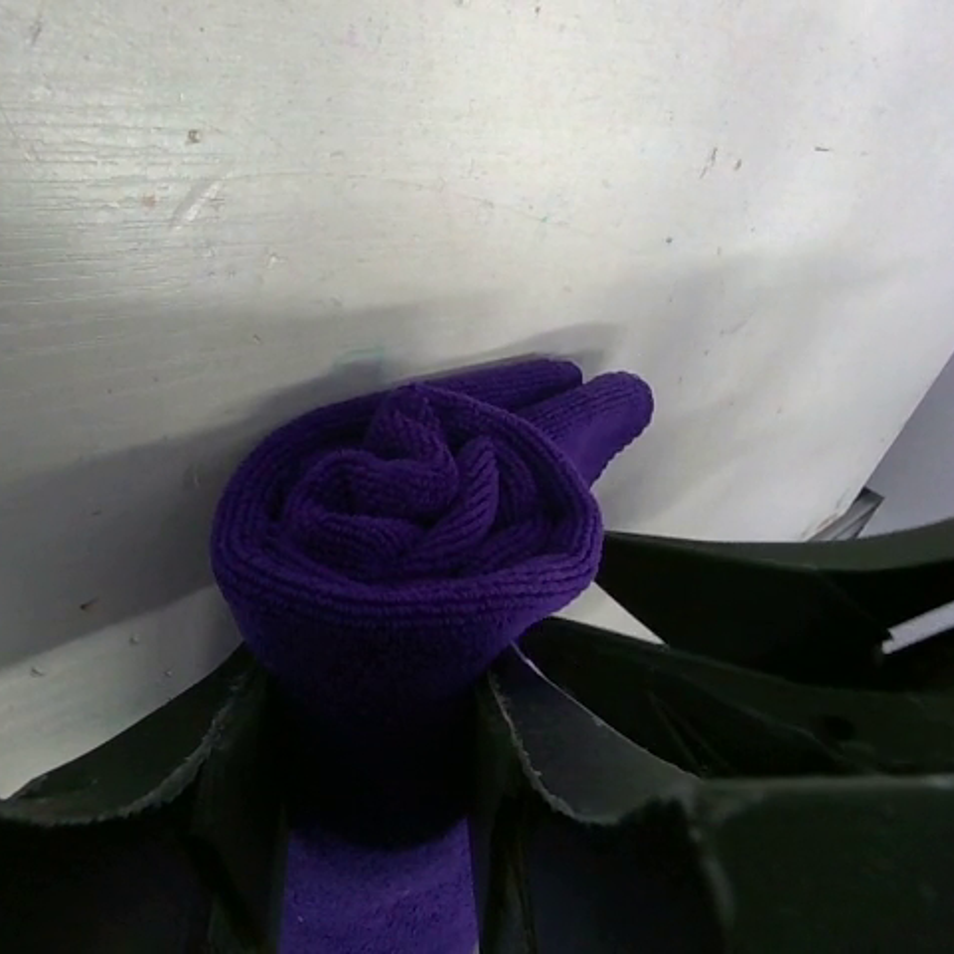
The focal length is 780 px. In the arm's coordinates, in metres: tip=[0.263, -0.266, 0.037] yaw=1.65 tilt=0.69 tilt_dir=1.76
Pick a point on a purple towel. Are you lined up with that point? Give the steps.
Purple towel: at (408, 525)
Where the gripper would land if lowered vertically: (303, 527)
Offset right in the image ≈ -0.001 m
Offset up in the image ≈ 0.031 m
Image right, in the arm's axes = (cos(yaw), sin(yaw)) = (cos(1.65), sin(1.65)) = (-0.079, 0.997)
Image up, in the arm's axes = (-sin(yaw), cos(yaw)) = (-0.997, -0.079)
Move = offset right × image right + offset up × image up = -0.001 × (-0.079, 0.997) + 0.031 × (-0.997, -0.079) = (-0.031, -0.003) m
Goal = tip + move = (0.263, -0.266) + (-0.031, -0.003) = (0.232, -0.269) m
Length of the move = √((-0.031)² + (-0.003)²) = 0.031 m
Lined up (within 0.02 m)? 0.031 ≥ 0.02, so no
